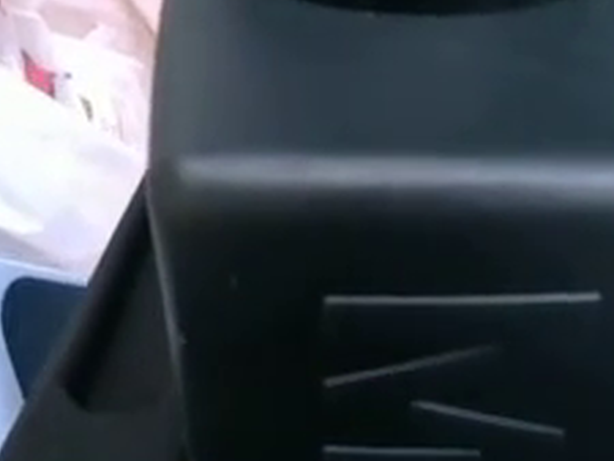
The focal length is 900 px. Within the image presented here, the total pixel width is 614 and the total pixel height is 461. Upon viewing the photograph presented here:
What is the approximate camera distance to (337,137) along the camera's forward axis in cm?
5.2

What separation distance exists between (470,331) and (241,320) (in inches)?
0.57

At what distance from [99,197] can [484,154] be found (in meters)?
0.173

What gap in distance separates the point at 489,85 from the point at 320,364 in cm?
2.1

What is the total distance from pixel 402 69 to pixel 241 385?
2.3cm

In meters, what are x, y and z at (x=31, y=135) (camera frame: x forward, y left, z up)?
(0.202, 0.063, 0.022)

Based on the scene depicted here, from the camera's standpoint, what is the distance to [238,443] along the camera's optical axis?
6.4cm

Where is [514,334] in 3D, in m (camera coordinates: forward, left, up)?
(0.057, -0.013, -0.007)

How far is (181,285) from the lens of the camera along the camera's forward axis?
0.055 meters

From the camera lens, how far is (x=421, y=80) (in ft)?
0.182

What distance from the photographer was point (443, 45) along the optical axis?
58 mm

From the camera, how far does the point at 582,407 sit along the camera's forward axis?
62 millimetres

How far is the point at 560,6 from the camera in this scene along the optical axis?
0.062 metres

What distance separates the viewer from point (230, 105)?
54 mm

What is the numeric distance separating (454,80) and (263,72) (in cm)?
1.2

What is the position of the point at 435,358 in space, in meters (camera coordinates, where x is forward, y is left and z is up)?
(0.058, -0.008, -0.008)

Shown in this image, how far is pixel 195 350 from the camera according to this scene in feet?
0.190
